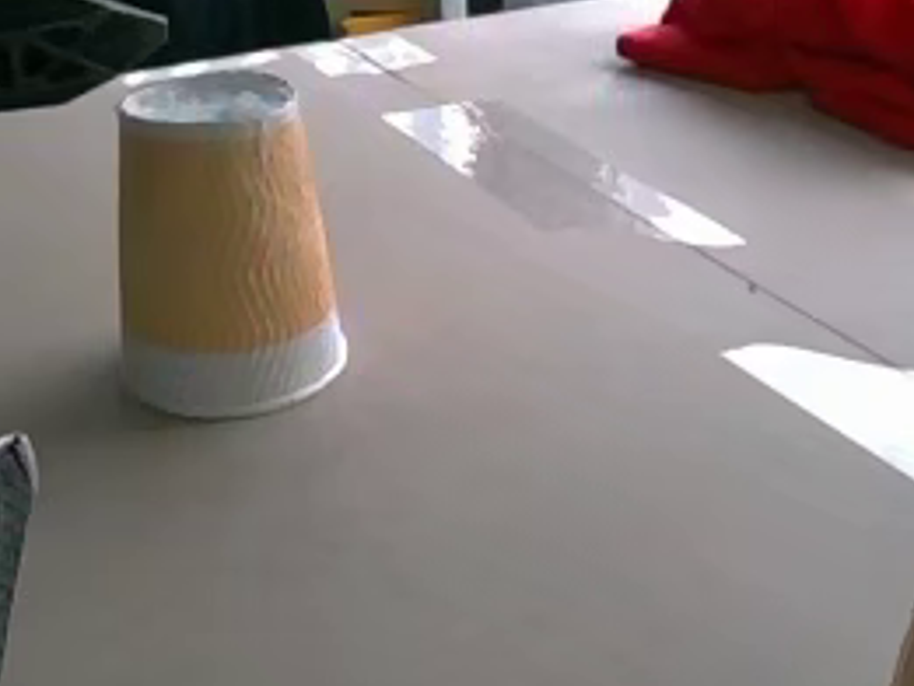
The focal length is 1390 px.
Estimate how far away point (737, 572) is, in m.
0.32
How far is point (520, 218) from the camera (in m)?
0.53
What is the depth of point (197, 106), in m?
0.37
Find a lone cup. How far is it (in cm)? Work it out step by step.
Location: (232, 246)
Edge pixels: (225, 71), (234, 417)
Apparent span = √((234 − 225)² + (417 − 71)²) = 346 px
Actual span ≈ 9.8 cm
Depth = focal length × actual span / apparent span = 1390 × 9.8 / 346 = 39.4 cm
